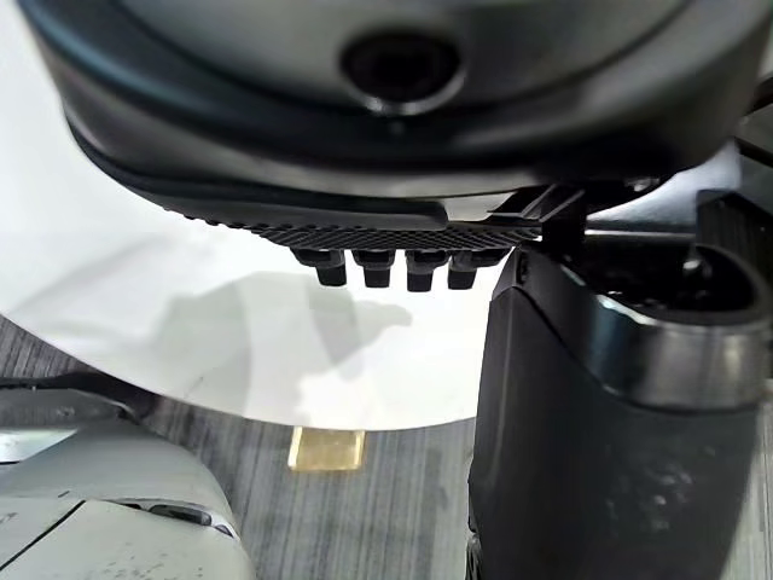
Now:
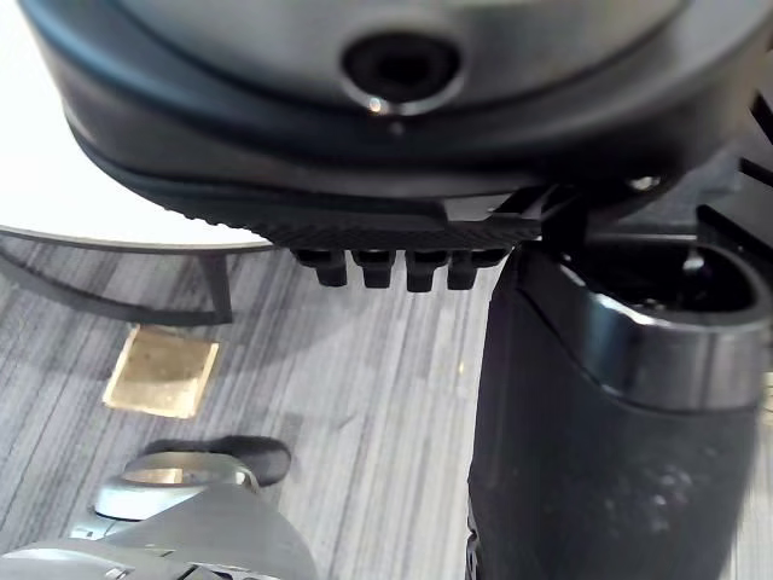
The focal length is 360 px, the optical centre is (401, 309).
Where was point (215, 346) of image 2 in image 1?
hidden
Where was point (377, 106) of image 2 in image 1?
moved
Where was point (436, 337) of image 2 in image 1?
hidden
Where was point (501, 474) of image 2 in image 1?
on the gripper
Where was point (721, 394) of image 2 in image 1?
moved
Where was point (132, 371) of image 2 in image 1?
[307, 436]
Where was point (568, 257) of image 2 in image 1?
on the gripper
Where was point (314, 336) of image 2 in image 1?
hidden
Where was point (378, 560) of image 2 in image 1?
hidden
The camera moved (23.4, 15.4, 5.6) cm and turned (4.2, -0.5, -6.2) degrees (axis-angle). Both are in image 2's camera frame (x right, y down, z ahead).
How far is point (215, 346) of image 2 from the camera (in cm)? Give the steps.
Match in image 1: hidden, so can't triangulate
Depth by eye ≈ 60.2 cm
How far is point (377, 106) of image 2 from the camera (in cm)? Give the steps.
Match in image 1: it moved, so can't triangulate
Depth by eye ≈ 4.4 cm
